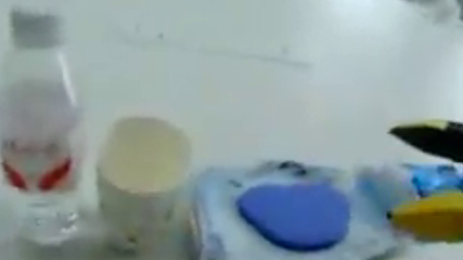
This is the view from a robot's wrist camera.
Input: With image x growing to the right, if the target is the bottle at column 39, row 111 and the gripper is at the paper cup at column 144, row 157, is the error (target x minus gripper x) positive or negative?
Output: Negative
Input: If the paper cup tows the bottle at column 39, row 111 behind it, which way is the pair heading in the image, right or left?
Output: Right
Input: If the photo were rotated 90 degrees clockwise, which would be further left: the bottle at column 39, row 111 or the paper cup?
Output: The paper cup
